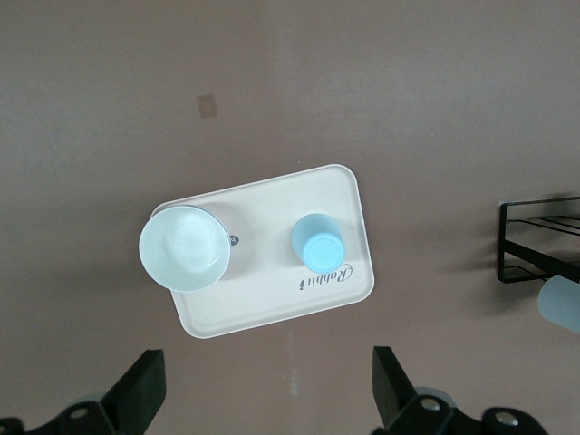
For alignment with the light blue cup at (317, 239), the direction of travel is right.
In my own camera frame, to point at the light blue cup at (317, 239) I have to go up.
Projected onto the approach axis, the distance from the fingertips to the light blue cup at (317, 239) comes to 281 mm.
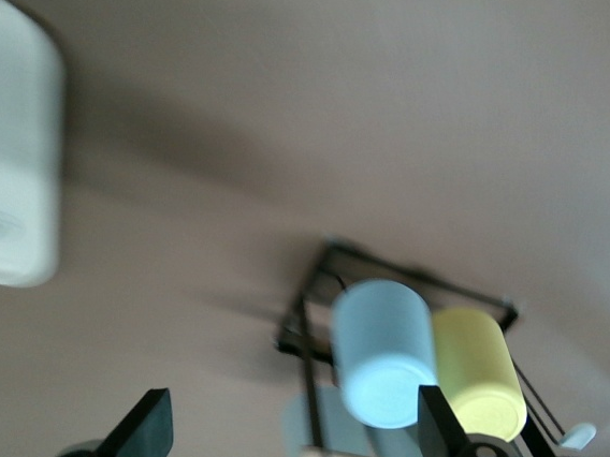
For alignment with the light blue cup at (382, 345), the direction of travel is right.
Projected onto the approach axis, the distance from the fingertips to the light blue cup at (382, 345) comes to 90 mm.
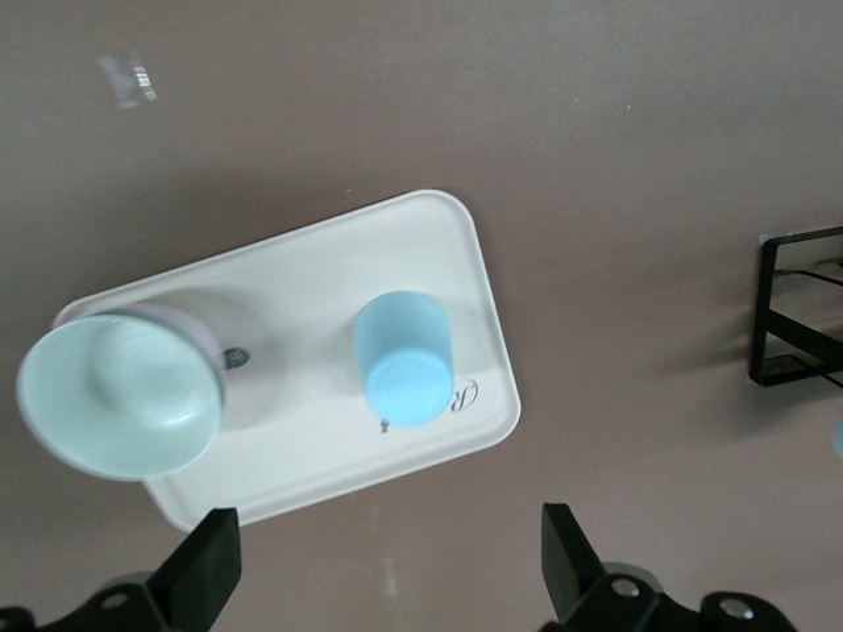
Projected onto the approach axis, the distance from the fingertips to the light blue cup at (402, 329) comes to 169 mm.
